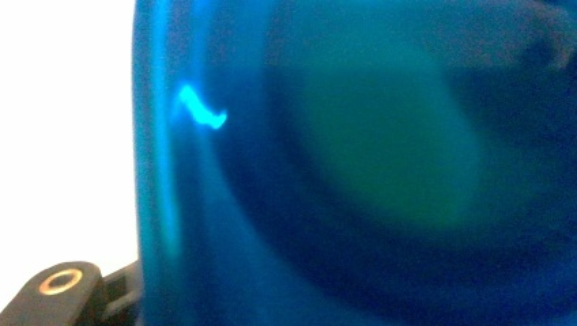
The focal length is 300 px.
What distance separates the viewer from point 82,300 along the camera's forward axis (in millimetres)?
53

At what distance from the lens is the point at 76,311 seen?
5.1 centimetres

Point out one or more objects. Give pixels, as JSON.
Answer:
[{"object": "blue bottle", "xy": [354, 169]}]

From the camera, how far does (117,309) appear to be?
0.197 ft

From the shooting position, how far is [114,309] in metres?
0.060
